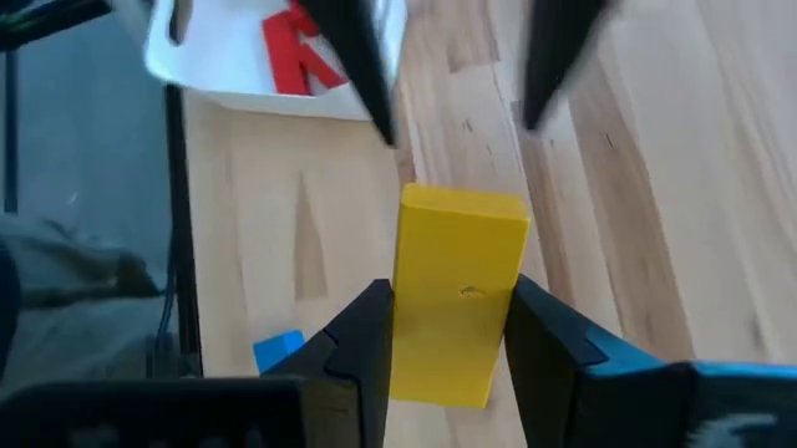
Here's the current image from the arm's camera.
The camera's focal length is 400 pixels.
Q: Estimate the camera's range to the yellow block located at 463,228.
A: Its depth is about 3.5 inches.
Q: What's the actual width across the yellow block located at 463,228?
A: I'd say 1.1 inches.
